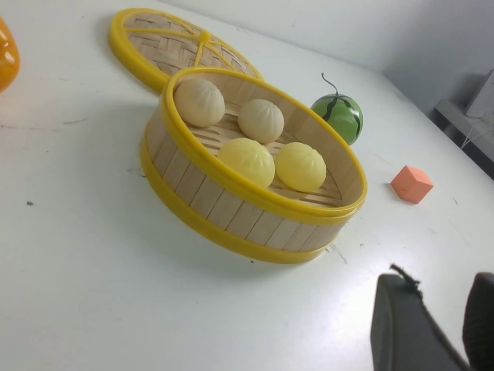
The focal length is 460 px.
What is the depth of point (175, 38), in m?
0.584
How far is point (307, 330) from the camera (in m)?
0.366
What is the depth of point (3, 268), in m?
0.281
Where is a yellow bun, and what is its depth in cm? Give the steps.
Position in the image: (246, 156)
Edge pixels: (225, 143), (274, 174)
Apparent size = √((274 − 225)² + (174 − 143)²) = 58 px
True size ≈ 5.1 cm
Depth = focal length × true size ÷ apparent size = 460 × 5.1 ÷ 58 = 40.4 cm
